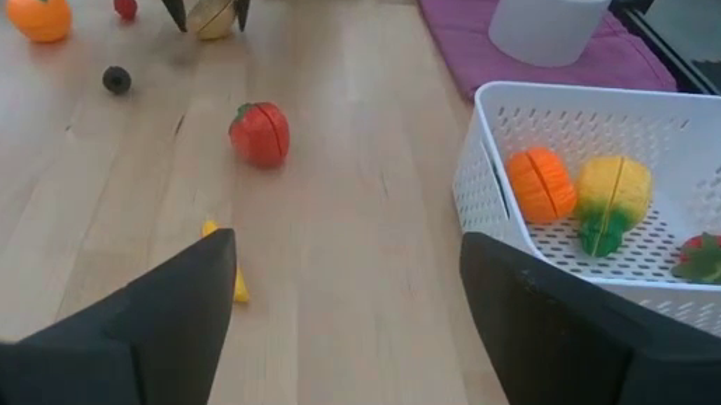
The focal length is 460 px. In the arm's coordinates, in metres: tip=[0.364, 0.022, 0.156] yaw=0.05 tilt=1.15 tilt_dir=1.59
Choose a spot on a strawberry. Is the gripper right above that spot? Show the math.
Strawberry: at (709, 258)
Going straight down, the gripper lands: below the image
Gap right in the image ≈ 0.261 m
Gap up in the image ≈ 0.109 m
Image right, in the arm's axes = (cos(yaw), sin(yaw)) = (cos(0.05), sin(0.05)) = (0.999, 0.050)
Image up, in the arm's axes = (-sin(yaw), cos(yaw)) = (-0.050, 0.999)
Move = gap right × image right + gap up × image up = 0.261 × (0.999, 0.050) + 0.109 × (-0.050, 0.999) = (0.255, 0.122) m
Target = tip + move = (0.364, 0.022) + (0.255, 0.122) = (0.619, 0.144) m
Length of the move = √(0.255² + 0.122²) = 0.283 m
Lined up (within 0.02 m)? 0.283 ≥ 0.02, so no
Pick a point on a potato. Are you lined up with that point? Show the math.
Potato: at (214, 14)
Going straight down, the gripper lands: below the image
Gap right in the image ≈ -0.097 m
Gap up in the image ≈ 0.367 m
Image right, in the arm's axes = (cos(yaw), sin(yaw)) = (cos(0.05), sin(0.05)) = (0.999, 0.050)
Image up, in the arm's axes = (-sin(yaw), cos(yaw)) = (-0.050, 0.999)
Move = gap right × image right + gap up × image up = -0.097 × (0.999, 0.050) + 0.367 × (-0.050, 0.999) = (-0.115, 0.362) m
Target = tip + move = (0.364, 0.022) + (-0.115, 0.362) = (0.249, 0.384) m
Length of the move = √((-0.115)² + 0.362²) = 0.380 m
Lined up (within 0.02 m)? 0.380 ≥ 0.02, so no
